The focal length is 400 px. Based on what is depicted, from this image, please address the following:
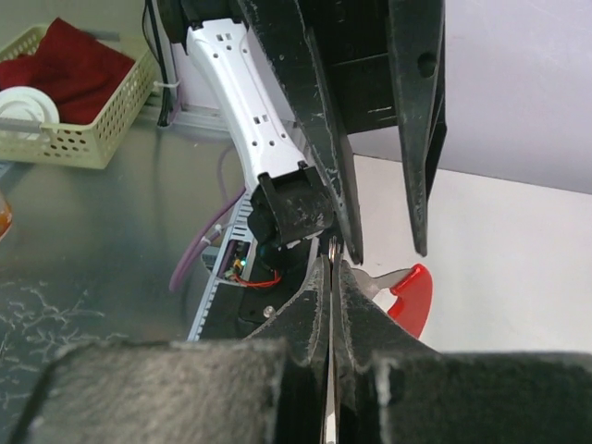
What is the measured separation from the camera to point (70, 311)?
0.47 m

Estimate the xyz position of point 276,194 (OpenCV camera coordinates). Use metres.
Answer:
(-0.019, -0.028, 0.418)

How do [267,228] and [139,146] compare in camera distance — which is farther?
[139,146]

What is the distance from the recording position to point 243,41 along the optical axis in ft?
1.49

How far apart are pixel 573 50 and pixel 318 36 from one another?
603 millimetres

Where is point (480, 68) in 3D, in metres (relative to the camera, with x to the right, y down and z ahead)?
(0.295, -0.245, 0.608)

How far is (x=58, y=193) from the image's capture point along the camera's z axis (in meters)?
0.60

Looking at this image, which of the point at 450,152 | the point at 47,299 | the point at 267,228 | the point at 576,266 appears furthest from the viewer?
the point at 450,152

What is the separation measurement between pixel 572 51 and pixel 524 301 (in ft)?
1.27

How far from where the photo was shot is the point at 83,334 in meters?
0.46

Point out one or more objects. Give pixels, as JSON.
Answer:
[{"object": "thin keyring", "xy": [332, 248]}]

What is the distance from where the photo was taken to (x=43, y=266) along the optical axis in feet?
1.68

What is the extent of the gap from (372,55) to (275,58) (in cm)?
4.5

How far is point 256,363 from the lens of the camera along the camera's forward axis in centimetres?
3.3

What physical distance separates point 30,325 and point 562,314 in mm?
651

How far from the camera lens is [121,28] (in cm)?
74.6

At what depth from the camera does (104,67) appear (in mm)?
715

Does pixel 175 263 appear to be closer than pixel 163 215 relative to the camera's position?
Yes
